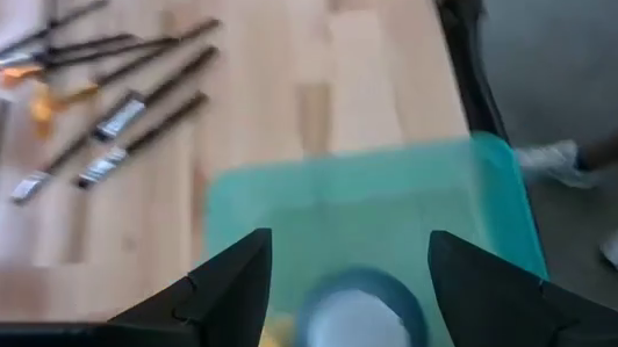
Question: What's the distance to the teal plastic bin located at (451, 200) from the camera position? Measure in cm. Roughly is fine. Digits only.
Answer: 28

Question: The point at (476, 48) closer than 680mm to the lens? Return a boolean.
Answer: True

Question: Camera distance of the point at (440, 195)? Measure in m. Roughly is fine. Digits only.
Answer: 0.28

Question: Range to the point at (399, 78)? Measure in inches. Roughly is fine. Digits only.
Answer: 13

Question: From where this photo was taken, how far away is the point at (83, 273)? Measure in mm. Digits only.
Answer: 297

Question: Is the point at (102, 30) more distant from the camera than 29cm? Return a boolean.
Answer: True

